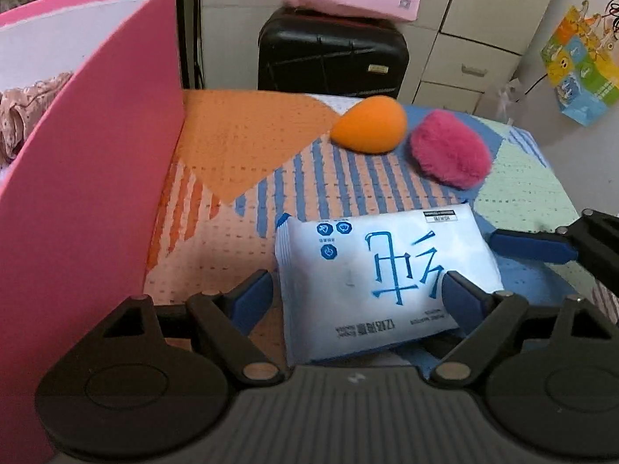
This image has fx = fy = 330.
Input: If an ultrasonic sensor beside the lens pinged both, which echo would return last: the blue-and-white wipes pack or the orange ball? Answer in JSON.
Output: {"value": "the orange ball"}
Input: Imagine walking toward the camera from a point far beyond both objects along its line of sight. Which would you reach first, the blue-and-white wipes pack or the orange ball? Answer in JSON.
Output: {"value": "the orange ball"}
